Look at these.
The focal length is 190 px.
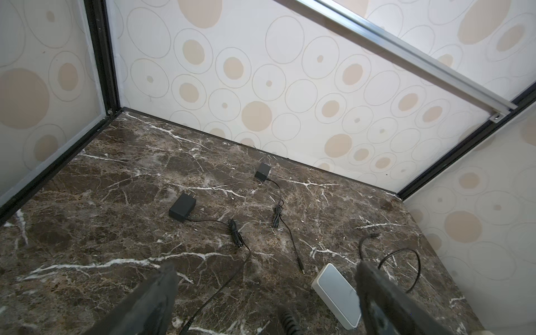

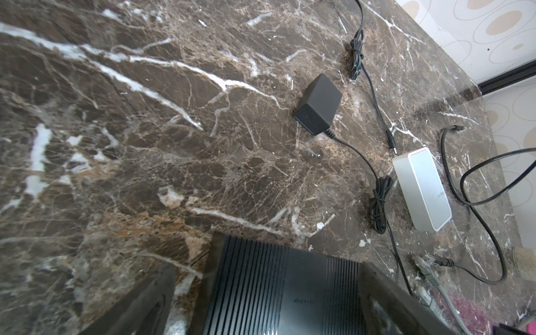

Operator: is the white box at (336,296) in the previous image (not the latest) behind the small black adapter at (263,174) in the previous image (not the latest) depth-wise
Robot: No.
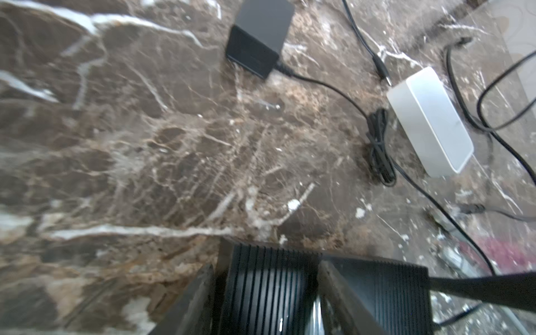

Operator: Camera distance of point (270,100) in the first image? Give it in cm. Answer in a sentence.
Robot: Measured from the camera, point (270,100) in the first image is 60.8 cm away.
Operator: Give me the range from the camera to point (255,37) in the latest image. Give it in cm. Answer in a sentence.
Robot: From the lens, point (255,37) in the latest image is about 11.7 cm away.
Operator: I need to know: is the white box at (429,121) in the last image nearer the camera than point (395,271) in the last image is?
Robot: No.
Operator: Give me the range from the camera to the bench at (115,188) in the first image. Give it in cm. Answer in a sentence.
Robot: The estimated depth of the bench at (115,188) in the first image from the camera is 40.1 cm.
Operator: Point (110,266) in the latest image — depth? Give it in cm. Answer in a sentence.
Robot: From where the picture was taken, point (110,266) in the latest image is about 8.7 cm away.
